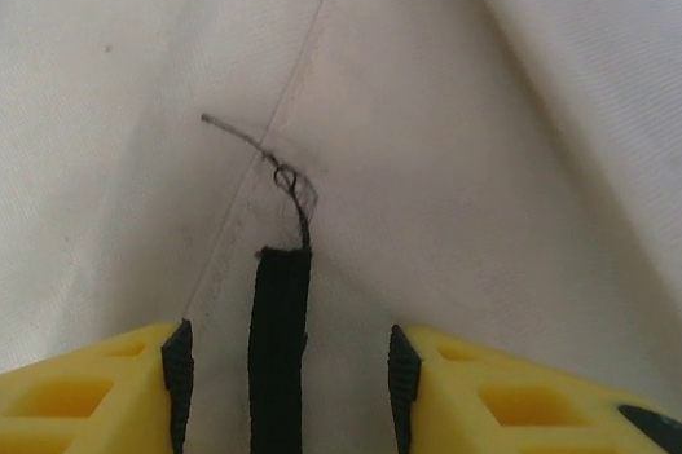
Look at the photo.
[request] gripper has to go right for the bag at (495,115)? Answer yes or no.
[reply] Yes.
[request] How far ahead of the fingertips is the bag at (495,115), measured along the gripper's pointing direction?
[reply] Approximately 3.5cm.
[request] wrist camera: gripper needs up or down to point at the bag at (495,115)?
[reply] Up.
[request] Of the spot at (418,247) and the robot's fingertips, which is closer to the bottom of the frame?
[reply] The robot's fingertips.
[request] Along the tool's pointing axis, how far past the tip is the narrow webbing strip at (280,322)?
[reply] Approximately 1.3cm.
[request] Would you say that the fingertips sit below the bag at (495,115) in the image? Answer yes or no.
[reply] Yes.
